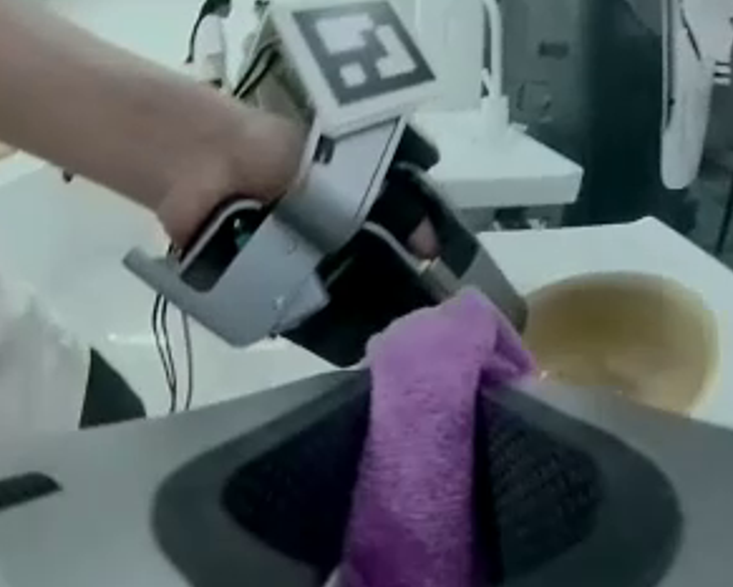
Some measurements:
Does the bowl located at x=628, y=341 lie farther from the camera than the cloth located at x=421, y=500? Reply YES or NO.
YES.
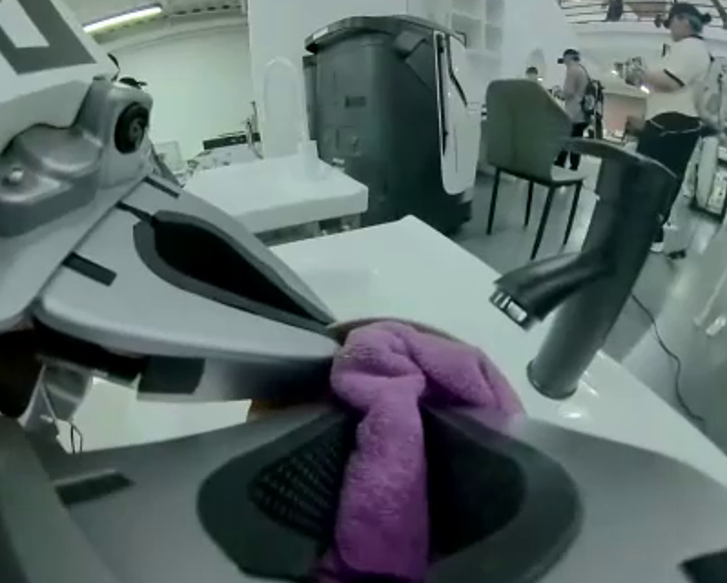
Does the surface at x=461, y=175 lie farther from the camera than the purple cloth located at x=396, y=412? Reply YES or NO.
YES.
